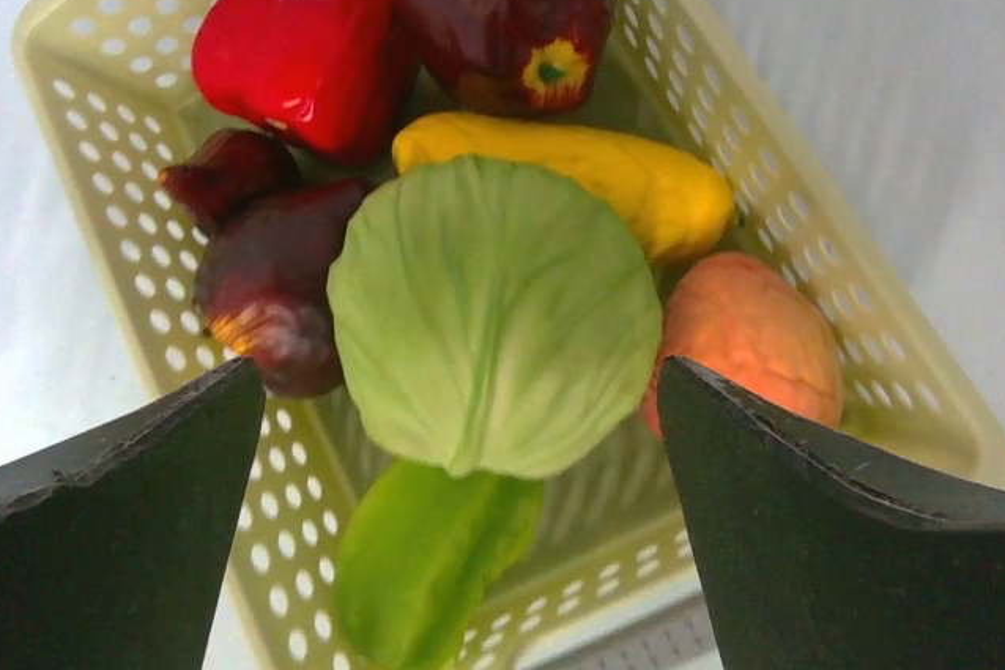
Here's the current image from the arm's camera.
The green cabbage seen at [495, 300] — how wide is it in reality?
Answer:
About 0.092 m.
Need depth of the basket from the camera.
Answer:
About 0.259 m.
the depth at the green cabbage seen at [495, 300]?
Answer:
About 0.169 m.
